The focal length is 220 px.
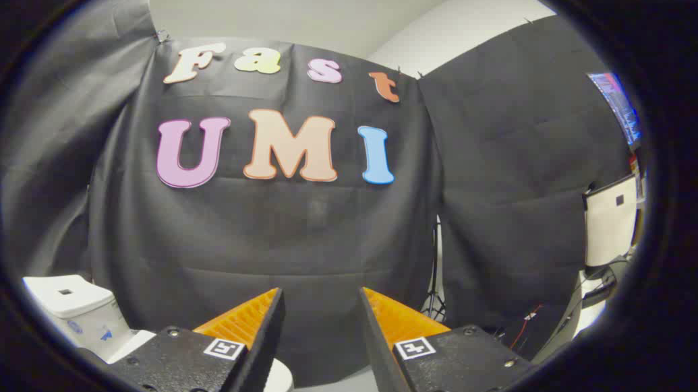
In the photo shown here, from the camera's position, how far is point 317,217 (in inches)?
27.96

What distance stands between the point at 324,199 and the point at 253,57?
0.809m

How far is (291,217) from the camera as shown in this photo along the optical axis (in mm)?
671

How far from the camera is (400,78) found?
1.084 m

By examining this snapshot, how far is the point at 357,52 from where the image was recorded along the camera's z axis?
78.68 inches

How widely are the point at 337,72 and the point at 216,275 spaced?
1.079 m

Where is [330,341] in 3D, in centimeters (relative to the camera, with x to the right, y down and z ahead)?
(-5.0, 58.6, 58.9)

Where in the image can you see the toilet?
[86, 320]

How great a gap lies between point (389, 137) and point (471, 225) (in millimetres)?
593

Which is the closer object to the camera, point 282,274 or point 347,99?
point 282,274

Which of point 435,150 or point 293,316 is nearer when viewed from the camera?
point 293,316

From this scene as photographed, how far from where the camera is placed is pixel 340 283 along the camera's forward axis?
68.4 cm

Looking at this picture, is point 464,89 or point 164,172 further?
point 464,89

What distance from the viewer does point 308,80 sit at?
0.809m

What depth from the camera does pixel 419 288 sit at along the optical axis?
912 millimetres

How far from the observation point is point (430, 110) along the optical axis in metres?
1.090

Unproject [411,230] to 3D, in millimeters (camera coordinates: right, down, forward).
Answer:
(261, 163, 876)

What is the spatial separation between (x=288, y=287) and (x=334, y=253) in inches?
7.99
